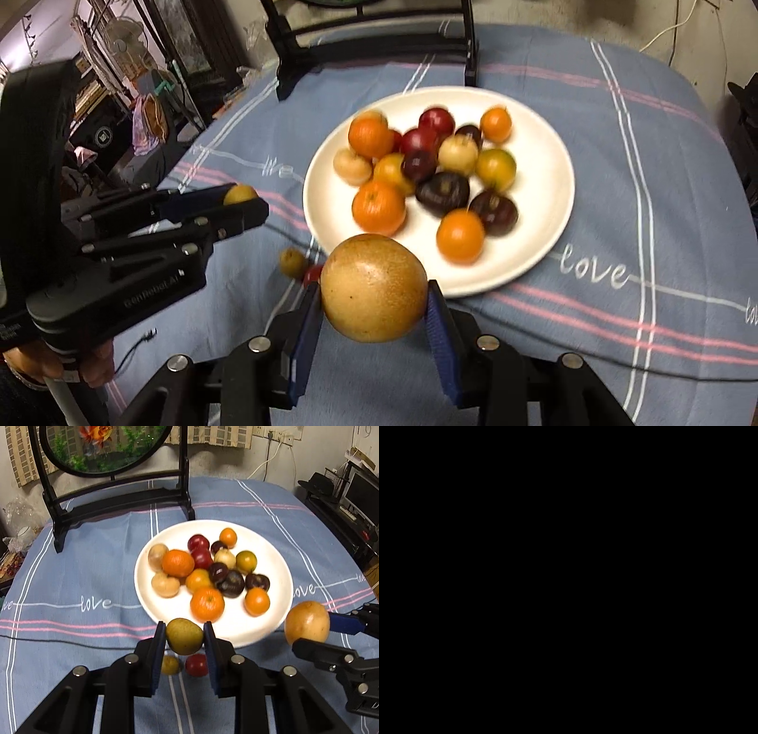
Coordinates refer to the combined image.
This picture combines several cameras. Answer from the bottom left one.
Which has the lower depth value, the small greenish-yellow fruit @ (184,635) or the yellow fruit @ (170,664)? the small greenish-yellow fruit
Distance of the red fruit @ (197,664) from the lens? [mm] 188 millimeters
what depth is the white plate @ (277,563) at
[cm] 28.8 centimeters
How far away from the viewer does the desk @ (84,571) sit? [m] 0.293 meters
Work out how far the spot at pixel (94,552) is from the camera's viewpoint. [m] 0.325 meters
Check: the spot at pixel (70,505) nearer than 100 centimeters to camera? yes
